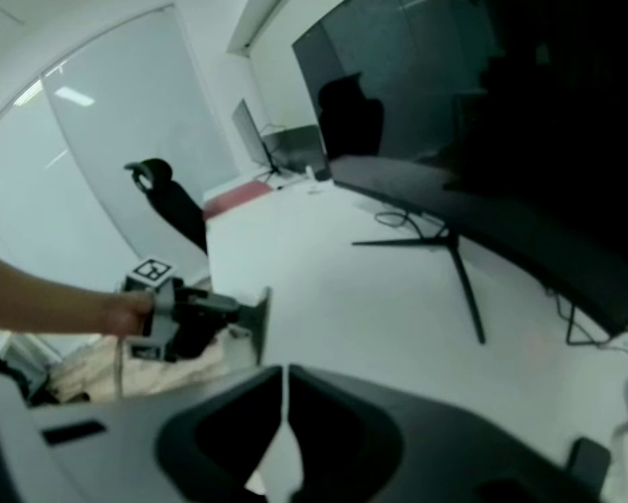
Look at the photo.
The surface at (324, 332) from the surface at (201, 376), distance in meters? About 1.167m apart.
Estimate how far from the lens the surface at (201, 376) is. Report lengths in meters. Its depth is about 0.988m.
Which is closer: the surface at (310, 218), the surface at (324, 332)? The surface at (324, 332) is closest.
Which is nearer to us in this shot, the surface at (398, 170) or the surface at (170, 125)? That's the surface at (398, 170).
Tell me the distance from the viewpoint to the surface at (169, 359). Report lengths in meters. 0.226m.
What's the depth to the surface at (342, 252) in meters? It's about 0.477m away.
